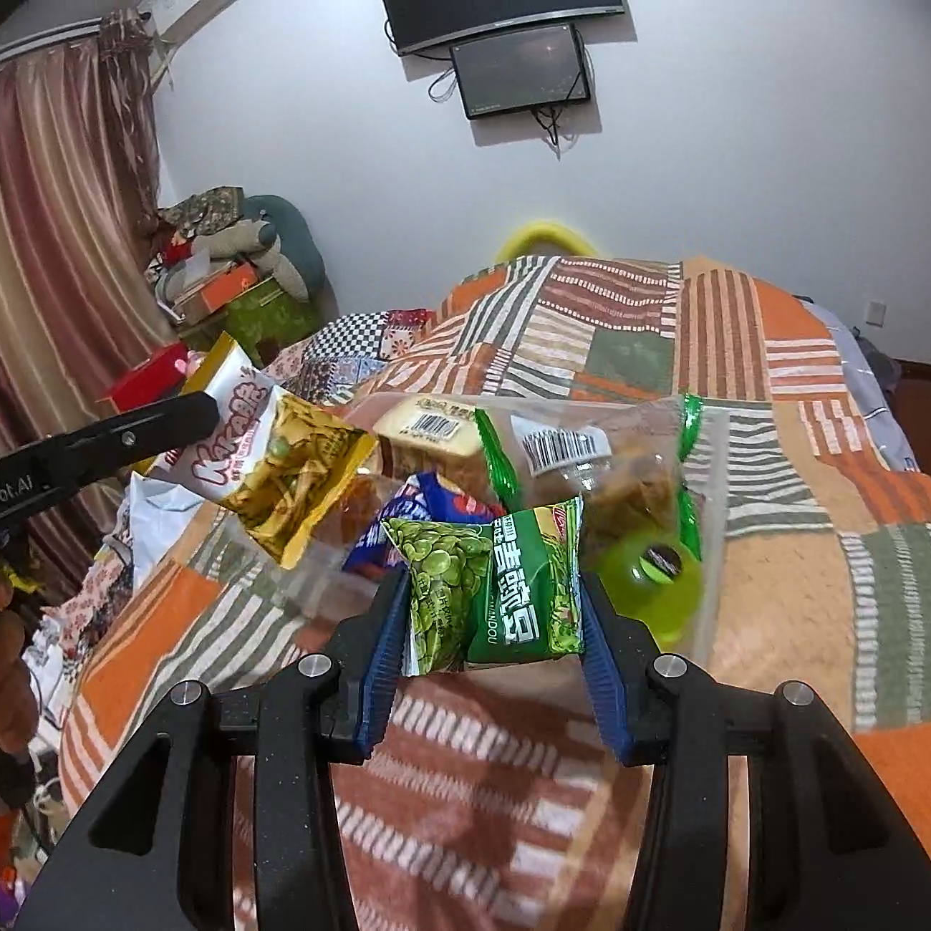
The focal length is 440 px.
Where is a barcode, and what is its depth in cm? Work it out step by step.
Position in the image: (550, 447)
Opposite edges: (528, 455), (592, 436)
Span in the image = √((592 - 528)² + (455 - 436)²) = 67 px
Real span ≈ 2.6 cm
Distance = focal length × real span / span in the image = 440 × 2.6 / 67 = 17.1 cm
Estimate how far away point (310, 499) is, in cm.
16.6
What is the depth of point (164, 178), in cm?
133.3
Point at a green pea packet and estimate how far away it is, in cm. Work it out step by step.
Position in the image: (494, 596)
Opposite edges: (484, 525), (499, 664)
Span in the image = √((499 - 484)² + (664 - 525)²) = 140 px
Real span ≈ 3.7 cm
Distance = focal length × real span / span in the image = 440 × 3.7 / 140 = 11.6 cm
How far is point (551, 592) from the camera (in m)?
0.106
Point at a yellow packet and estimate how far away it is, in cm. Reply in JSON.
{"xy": [279, 460], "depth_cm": 15.7}
